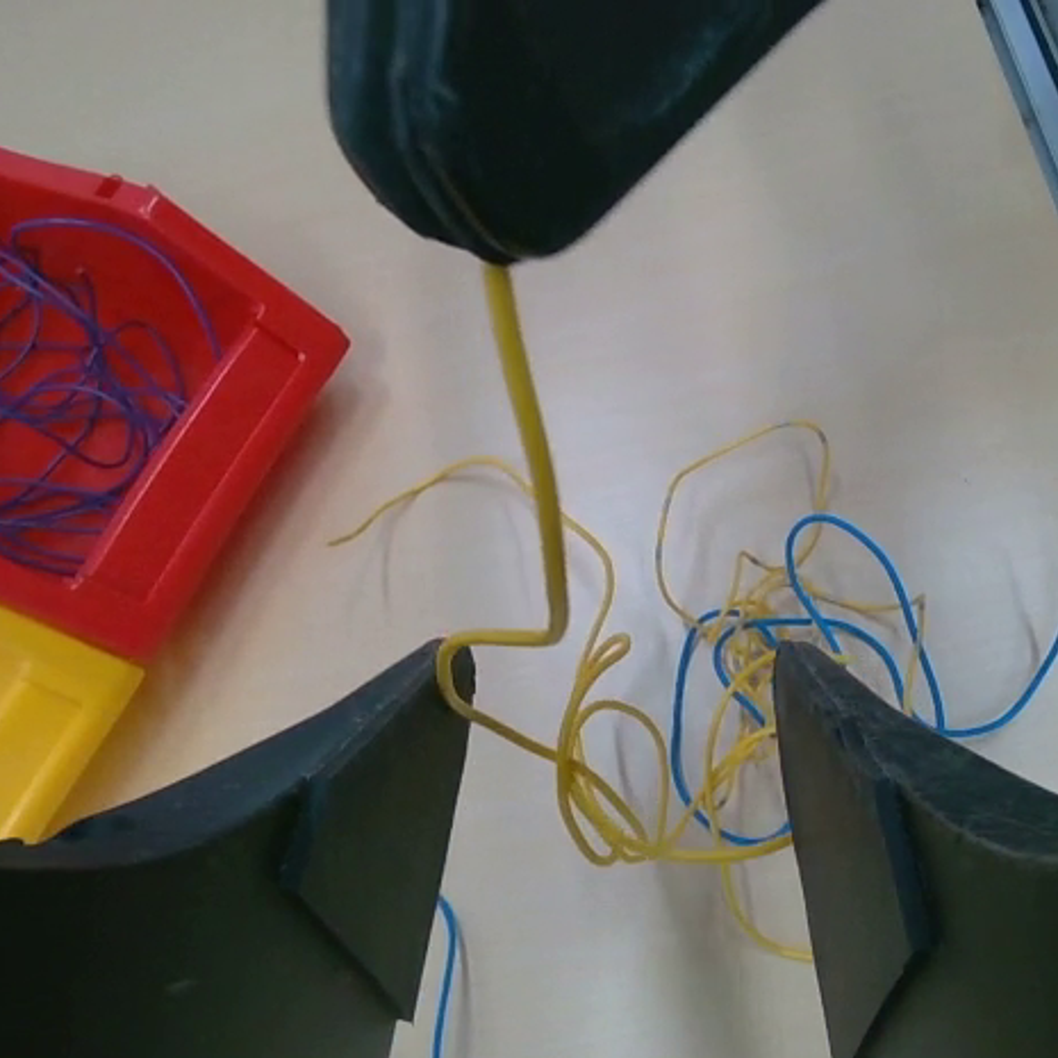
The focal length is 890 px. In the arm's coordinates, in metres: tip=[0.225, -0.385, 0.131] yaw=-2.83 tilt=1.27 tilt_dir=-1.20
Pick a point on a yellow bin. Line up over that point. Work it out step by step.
Yellow bin: pixel (23, 699)
Where the gripper would land: (711, 759)
Error right in the image ≈ -0.187 m
Error up in the image ≈ 0.014 m
Image right, in the arm's axes = (cos(yaw), sin(yaw)) = (cos(-2.83), sin(-2.83)) = (-0.952, -0.307)
Image up, in the arm's axes = (-sin(yaw), cos(yaw)) = (0.307, -0.952)
Move = error right * image right + error up * image up = -0.187 * (-0.952, -0.307) + 0.014 * (0.307, -0.952) = (0.182, 0.044) m
Goal = tip + move = (0.225, -0.385) + (0.182, 0.044) = (0.407, -0.341) m
Distance to move = sqrt(0.182^2 + 0.044^2) = 0.187 m
Lined up already (within 0.02 m)? 0.187 >= 0.02, so no
